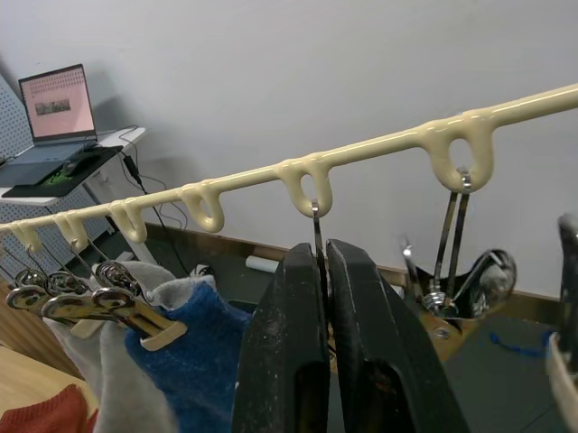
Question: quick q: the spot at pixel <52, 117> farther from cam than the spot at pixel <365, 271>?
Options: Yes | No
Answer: Yes

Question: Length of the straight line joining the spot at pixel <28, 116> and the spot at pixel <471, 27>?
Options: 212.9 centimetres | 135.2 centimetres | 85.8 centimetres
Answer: 135.2 centimetres

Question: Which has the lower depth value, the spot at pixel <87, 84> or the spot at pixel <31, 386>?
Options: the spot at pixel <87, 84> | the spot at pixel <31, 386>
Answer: the spot at pixel <31, 386>

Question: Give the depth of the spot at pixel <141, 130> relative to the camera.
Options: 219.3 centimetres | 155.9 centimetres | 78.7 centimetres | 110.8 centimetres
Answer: 110.8 centimetres

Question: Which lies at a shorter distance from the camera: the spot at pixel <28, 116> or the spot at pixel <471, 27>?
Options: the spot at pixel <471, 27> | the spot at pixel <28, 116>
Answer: the spot at pixel <471, 27>

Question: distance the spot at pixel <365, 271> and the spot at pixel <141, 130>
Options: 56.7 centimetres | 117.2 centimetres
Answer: 117.2 centimetres

